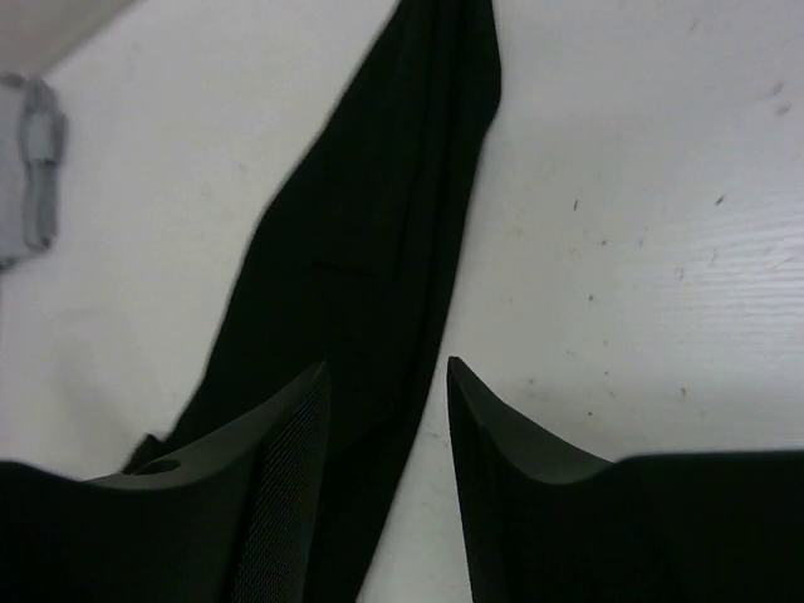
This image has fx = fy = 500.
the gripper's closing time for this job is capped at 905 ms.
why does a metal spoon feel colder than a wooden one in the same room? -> metal conducts heat away from your hand faster than wood does.
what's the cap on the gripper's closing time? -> it's capped at 905 ms.
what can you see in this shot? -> a long dark fabric-like item, a pale surface with small dark specks, a blurry greyish thing at the left edge, and two dark gripper fingers.
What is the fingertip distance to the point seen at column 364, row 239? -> 122 millimetres
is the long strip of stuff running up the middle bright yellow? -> no, it's black or very dark.
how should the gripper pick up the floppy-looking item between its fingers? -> pinch a fold or edge of it gently and lift slowly so it doesn't slip or snag.
